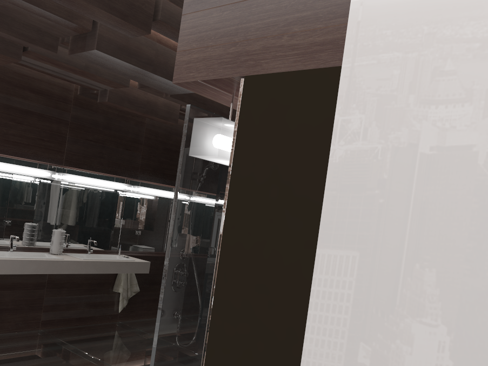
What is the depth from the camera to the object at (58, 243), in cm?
496.5
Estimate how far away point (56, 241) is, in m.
4.89
